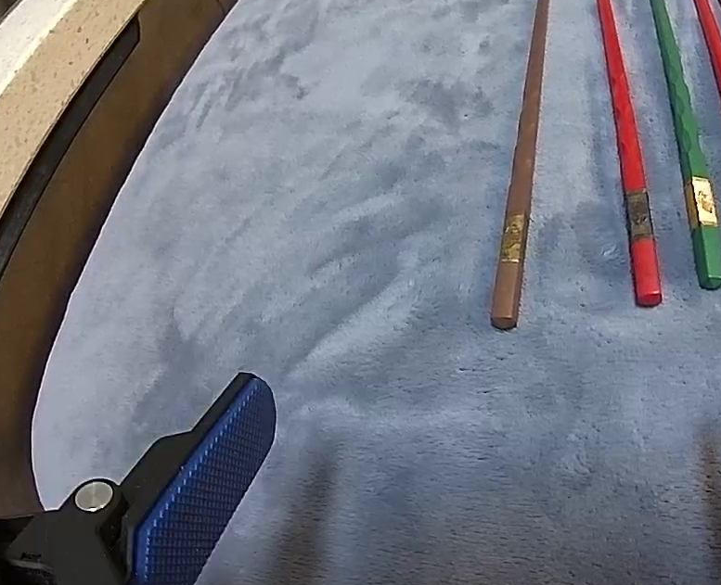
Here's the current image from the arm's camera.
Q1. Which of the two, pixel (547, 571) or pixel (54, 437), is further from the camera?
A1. pixel (54, 437)

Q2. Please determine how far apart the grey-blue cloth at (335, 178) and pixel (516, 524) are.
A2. roughly 14.4 cm

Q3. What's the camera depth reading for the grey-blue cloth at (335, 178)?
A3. roughly 22.2 cm

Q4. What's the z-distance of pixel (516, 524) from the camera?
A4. roughly 13.7 cm

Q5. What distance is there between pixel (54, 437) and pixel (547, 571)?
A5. roughly 19.4 cm

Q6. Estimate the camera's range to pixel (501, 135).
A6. roughly 20.3 cm

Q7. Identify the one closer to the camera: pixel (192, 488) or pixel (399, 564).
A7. pixel (192, 488)

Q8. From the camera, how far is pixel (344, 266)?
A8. roughly 19.9 cm

